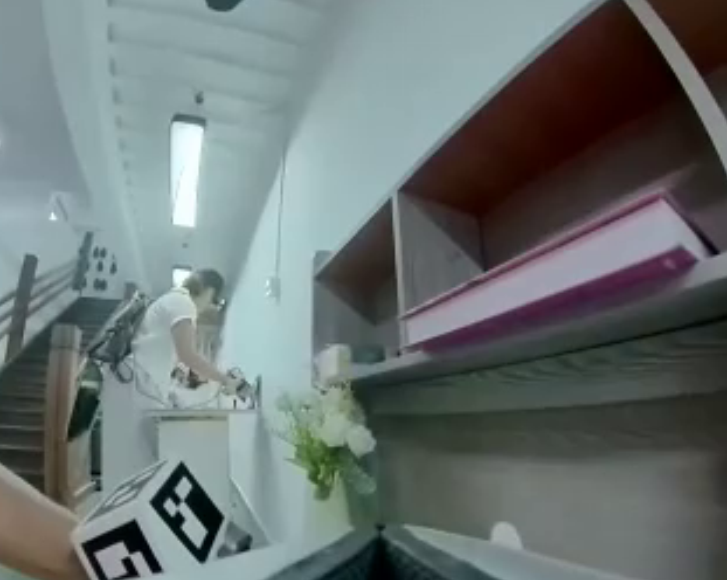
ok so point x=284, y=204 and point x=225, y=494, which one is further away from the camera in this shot point x=284, y=204
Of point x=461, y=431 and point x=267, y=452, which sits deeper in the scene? point x=267, y=452
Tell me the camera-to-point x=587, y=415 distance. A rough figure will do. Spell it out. one foot
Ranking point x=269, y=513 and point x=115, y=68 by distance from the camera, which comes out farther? point x=115, y=68
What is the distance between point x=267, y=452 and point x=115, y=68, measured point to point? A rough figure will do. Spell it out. eight feet
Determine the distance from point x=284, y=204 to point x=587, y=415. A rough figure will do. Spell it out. six feet
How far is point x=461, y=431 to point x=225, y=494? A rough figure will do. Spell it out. four feet
